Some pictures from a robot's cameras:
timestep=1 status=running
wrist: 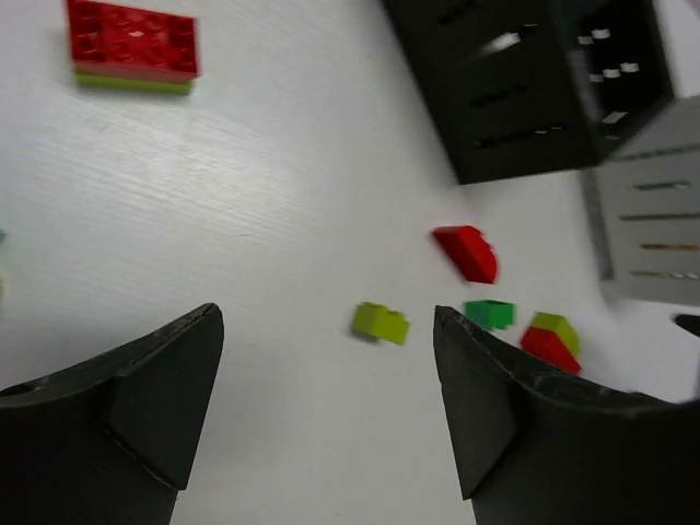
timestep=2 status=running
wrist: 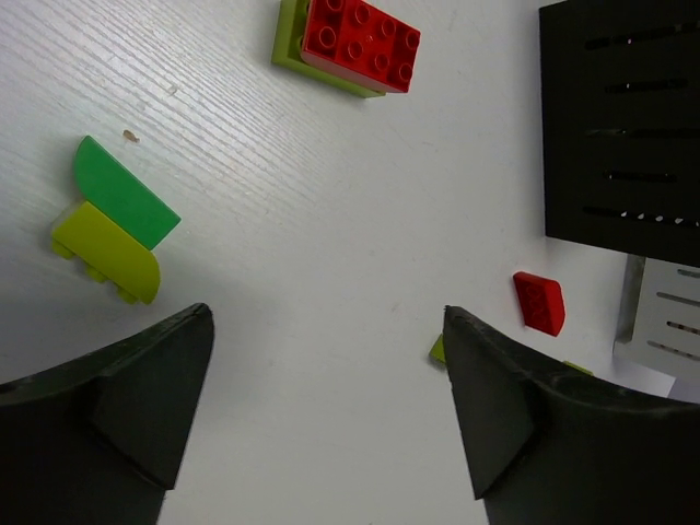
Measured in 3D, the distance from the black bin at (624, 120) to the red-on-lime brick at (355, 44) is 22 centimetres.
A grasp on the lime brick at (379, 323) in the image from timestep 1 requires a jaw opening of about 2 centimetres.
